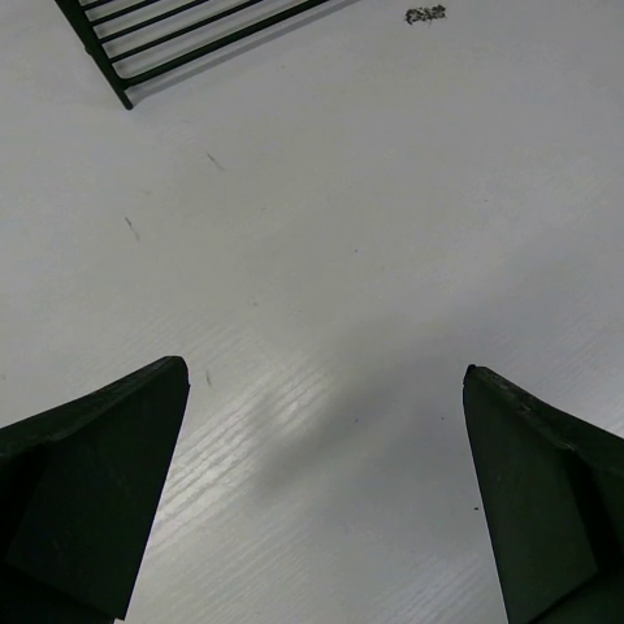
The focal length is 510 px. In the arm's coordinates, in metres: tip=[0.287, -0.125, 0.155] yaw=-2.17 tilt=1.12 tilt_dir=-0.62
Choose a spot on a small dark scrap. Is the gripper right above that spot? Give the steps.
Small dark scrap: at (411, 18)
Going straight down, the gripper lands at: (324, 406)
Error right in the image ≈ 0.054 m
Error up in the image ≈ 0.256 m
Image right, in the arm's axes = (cos(yaw), sin(yaw)) = (cos(-2.17), sin(-2.17)) = (-0.564, -0.826)
Image up, in the arm's axes = (-sin(yaw), cos(yaw)) = (0.826, -0.564)
Move = error right * image right + error up * image up = 0.054 * (-0.564, -0.826) + 0.256 * (0.826, -0.564) = (0.181, -0.189) m
New position = tip + move = (0.287, -0.125) + (0.181, -0.189) = (0.468, -0.314) m
Length of the move = sqrt(0.181^2 + (-0.189)^2) = 0.262 m
Lined up (within 0.02 m)? 0.262 >= 0.02, so no
